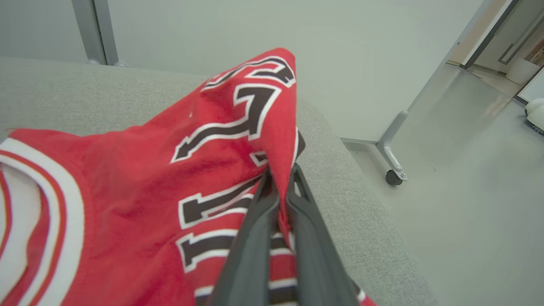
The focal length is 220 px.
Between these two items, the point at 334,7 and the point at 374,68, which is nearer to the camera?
the point at 334,7

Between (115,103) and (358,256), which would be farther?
(115,103)

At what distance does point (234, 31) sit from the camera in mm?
585

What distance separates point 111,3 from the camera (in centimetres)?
48.5

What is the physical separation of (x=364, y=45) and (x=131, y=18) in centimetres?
64.2

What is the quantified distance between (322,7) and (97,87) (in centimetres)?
57.0

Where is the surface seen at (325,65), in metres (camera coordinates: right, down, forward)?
(0.171, -0.281, 0.702)

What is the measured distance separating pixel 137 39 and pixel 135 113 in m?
0.428

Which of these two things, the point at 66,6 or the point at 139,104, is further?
the point at 66,6

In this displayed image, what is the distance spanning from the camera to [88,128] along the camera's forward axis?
0.214 m

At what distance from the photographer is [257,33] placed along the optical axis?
600 mm

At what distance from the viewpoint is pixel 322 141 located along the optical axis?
317 millimetres

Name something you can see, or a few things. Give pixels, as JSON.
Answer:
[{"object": "wheeled frame leg", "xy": [392, 163]}, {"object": "garment", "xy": [137, 188]}]

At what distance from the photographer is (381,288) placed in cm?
17.3

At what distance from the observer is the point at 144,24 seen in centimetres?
52.9

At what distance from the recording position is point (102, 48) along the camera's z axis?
0.548 metres

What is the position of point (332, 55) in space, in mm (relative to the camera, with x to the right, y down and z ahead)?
(188, -306, 679)

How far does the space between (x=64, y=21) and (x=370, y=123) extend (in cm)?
94.4
